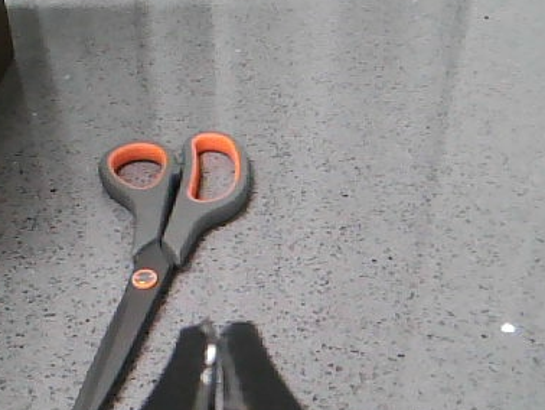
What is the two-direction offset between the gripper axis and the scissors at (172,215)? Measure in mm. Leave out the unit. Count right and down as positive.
[-19, 58]
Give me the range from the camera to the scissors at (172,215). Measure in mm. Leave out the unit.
327
